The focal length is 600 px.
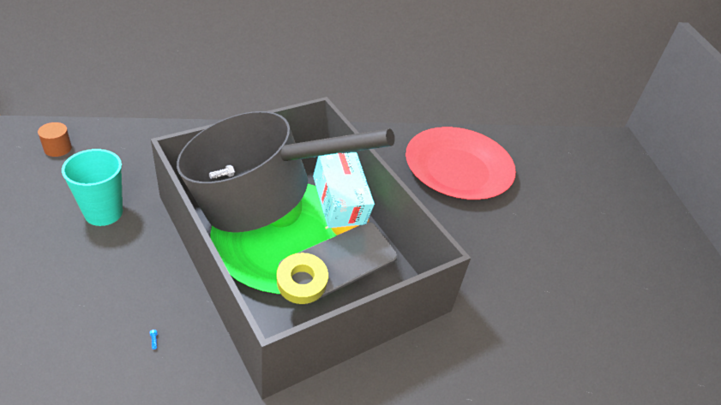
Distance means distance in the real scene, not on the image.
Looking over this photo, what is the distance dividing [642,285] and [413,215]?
398 mm

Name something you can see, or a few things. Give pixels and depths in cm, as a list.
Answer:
- cylinder [55, 139]: 99.6 cm
- box [343, 190]: 84.2 cm
- plate [460, 163]: 112.4 cm

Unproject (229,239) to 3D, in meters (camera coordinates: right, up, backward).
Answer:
(-0.199, -0.056, -0.910)

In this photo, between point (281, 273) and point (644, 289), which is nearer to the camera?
point (281, 273)

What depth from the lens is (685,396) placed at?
0.819 meters

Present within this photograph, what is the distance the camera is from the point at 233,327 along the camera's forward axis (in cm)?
76.9

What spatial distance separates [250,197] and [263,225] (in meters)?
0.055

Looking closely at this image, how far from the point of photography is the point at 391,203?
925 millimetres

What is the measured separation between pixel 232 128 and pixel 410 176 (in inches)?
13.10

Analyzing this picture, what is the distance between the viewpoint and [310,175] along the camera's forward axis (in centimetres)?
105.2

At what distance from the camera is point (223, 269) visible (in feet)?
2.416

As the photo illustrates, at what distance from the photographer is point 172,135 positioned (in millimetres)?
907

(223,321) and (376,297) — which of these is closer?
(376,297)

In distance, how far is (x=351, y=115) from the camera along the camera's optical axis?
272.1 centimetres

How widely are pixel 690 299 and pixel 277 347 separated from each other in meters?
0.671

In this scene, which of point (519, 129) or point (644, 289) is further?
point (519, 129)

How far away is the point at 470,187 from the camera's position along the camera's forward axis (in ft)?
3.529

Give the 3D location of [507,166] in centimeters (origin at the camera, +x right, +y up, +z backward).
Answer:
(27.2, 6.7, -110.7)
